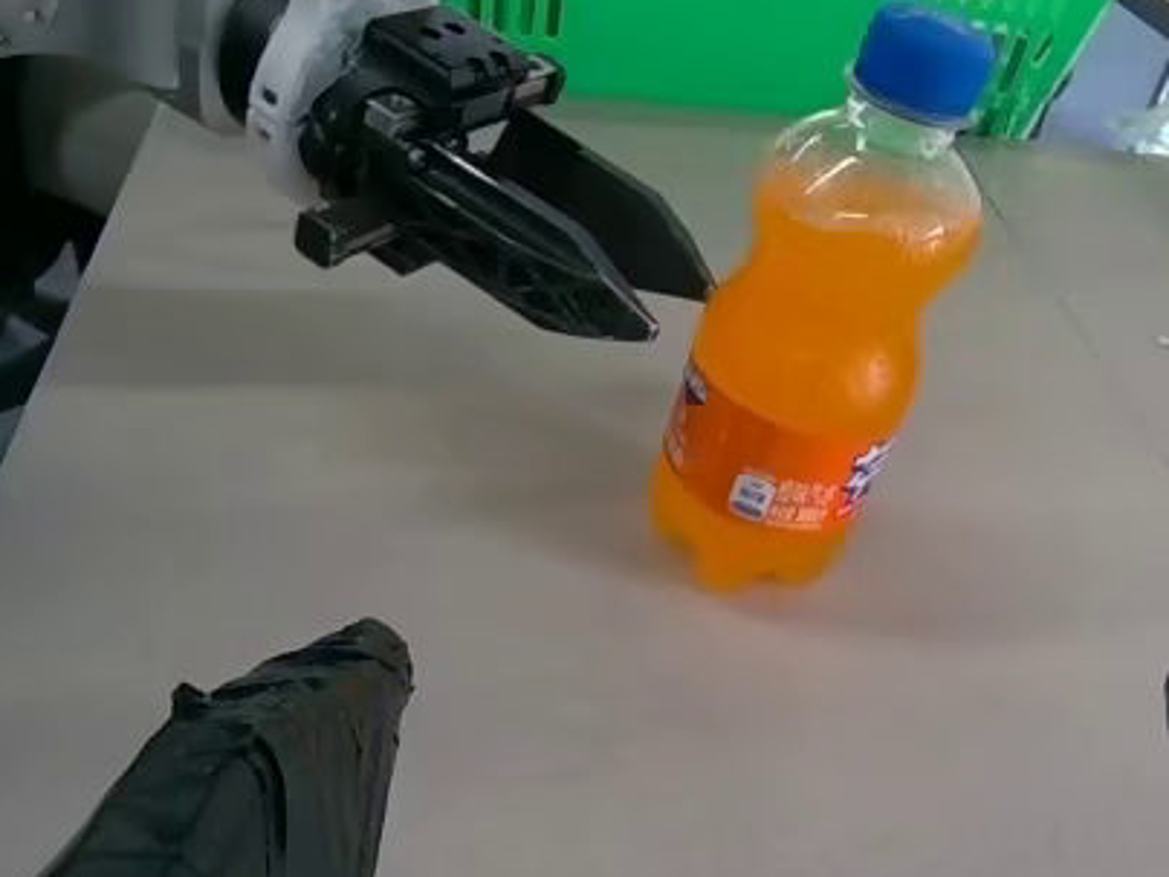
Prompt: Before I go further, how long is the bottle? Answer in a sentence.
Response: The actual length of the bottle is close to 15.6 centimetres.

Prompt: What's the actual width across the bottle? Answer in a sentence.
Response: The real width of the bottle is roughly 4.9 centimetres.

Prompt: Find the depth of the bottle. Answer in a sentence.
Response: The z-distance from the camera to the bottle is 27.0 centimetres.

